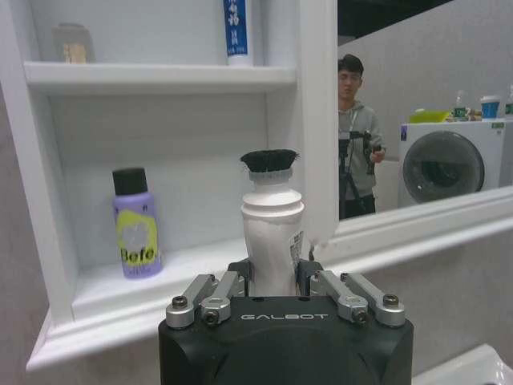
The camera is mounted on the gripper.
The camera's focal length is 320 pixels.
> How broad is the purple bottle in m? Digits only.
0.039
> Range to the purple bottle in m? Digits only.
0.321
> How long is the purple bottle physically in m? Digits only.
0.119
